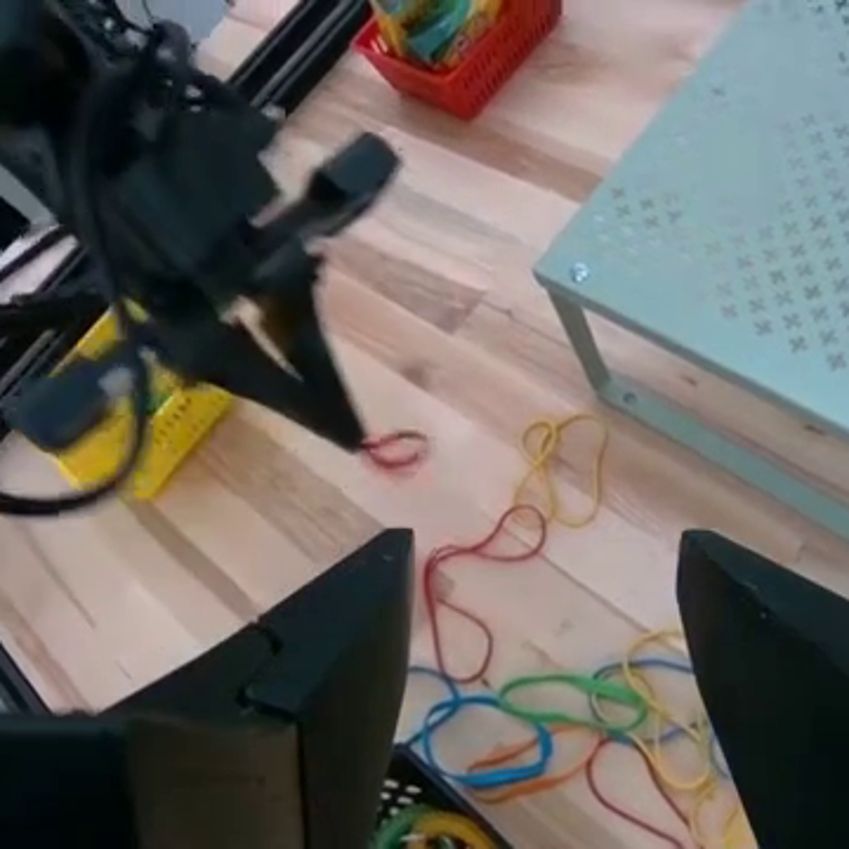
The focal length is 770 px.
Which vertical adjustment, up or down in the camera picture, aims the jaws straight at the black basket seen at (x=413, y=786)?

down

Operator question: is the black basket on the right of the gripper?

No.

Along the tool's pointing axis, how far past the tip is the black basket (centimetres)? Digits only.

19.7

